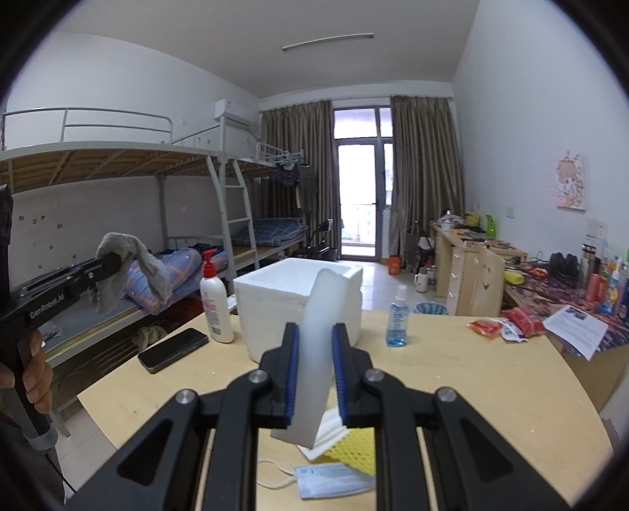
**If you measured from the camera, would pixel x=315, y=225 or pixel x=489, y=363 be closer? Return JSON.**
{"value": "pixel x=489, y=363"}

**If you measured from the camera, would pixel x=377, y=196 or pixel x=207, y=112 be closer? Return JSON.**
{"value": "pixel x=207, y=112"}

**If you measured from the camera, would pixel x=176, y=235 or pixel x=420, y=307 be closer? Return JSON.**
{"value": "pixel x=420, y=307"}

